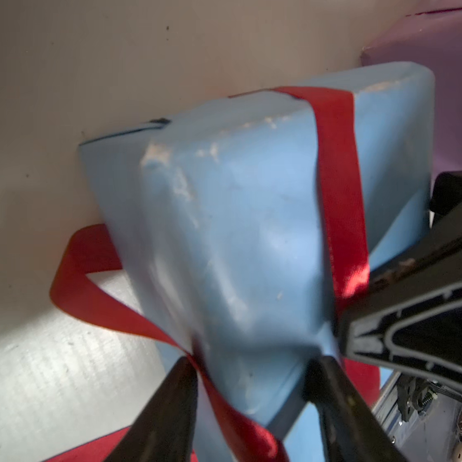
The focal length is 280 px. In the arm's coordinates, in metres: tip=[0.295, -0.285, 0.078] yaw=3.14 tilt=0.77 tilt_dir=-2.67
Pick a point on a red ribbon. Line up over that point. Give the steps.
Red ribbon: at (91, 256)
Spot straight below the gripper: (257, 370)
Offset right in the picture ≈ -0.037 m
Offset up in the picture ≈ 0.032 m
Picture right, in the arm's axes = (cos(yaw), sin(yaw)) = (cos(3.14), sin(3.14)) = (-1.000, 0.002)
Picture up, in the arm's axes = (-sin(yaw), cos(yaw)) = (-0.002, -1.000)
Move = offset right · picture right + offset up · picture up = -0.037 · (-1.000, 0.002) + 0.032 · (-0.002, -1.000) = (0.037, -0.032) m
Goal = tip + move = (0.295, -0.285) + (0.037, -0.032) = (0.332, -0.317) m
Length of the move = √(0.037² + (-0.032)²) = 0.049 m
Lined up already (within 0.02 m)? 0.049 ≥ 0.02, so no
